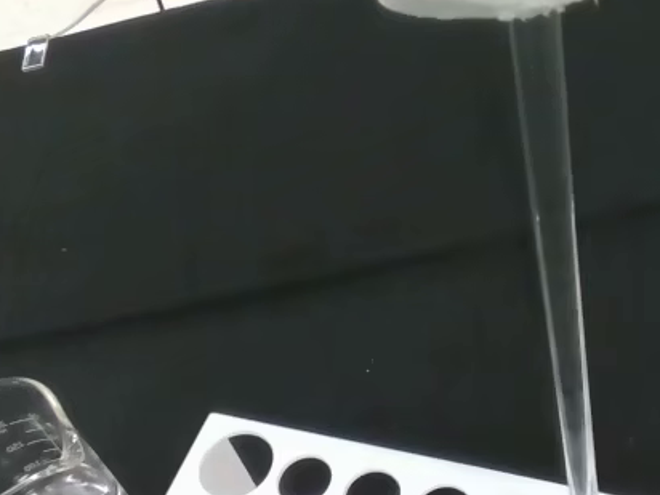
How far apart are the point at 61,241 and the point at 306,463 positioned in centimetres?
32.9

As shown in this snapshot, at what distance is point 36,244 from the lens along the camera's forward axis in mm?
662

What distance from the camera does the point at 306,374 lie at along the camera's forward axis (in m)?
0.53

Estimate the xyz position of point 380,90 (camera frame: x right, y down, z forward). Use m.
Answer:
(0.036, -0.111, 0.695)

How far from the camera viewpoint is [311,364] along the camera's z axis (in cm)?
53.5

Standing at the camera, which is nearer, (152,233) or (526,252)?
(526,252)

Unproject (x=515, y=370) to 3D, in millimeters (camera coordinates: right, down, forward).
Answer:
(96, 64, 500)

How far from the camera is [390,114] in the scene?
0.67 meters

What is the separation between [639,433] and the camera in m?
0.46

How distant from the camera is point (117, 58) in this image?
80.2 centimetres

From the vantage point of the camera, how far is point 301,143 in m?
0.67

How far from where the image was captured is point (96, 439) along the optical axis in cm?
53.3

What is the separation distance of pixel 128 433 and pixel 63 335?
0.10 m

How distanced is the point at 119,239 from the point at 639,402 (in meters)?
0.35

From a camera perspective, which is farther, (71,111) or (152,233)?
(71,111)

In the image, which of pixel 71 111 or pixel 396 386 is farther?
pixel 71 111

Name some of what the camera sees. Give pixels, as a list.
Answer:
- rod (558, 297)

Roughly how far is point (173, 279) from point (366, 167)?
143 mm
